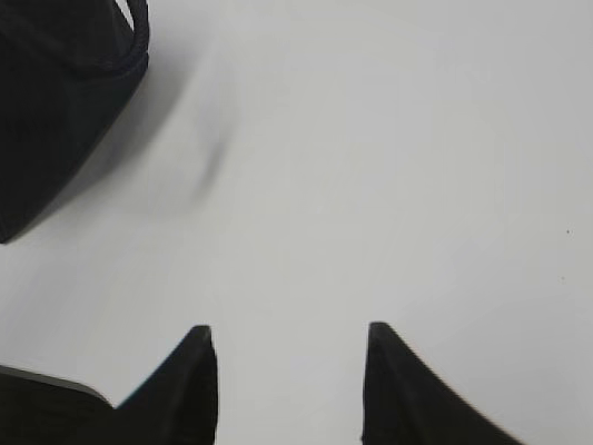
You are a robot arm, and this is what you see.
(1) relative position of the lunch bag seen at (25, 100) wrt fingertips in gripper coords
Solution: Left 17.5 cm / up 0.8 cm / forward 29.2 cm.
